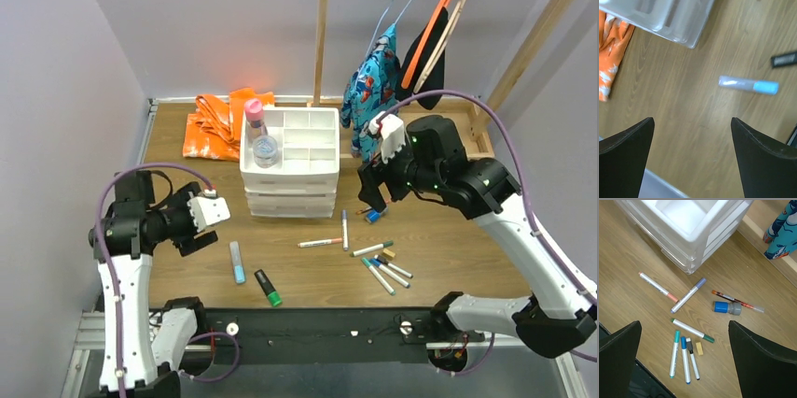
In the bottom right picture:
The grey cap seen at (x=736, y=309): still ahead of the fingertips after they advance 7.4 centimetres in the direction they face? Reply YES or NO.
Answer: YES.
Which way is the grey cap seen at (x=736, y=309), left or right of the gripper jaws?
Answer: right
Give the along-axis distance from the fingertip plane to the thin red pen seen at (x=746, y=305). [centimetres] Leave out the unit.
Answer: 19.0
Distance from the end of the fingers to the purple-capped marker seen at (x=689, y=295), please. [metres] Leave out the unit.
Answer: 0.283
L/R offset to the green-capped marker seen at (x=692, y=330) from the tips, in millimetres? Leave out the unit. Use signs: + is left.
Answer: -10
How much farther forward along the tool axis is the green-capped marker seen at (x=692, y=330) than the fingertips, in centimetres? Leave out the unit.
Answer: 14.1
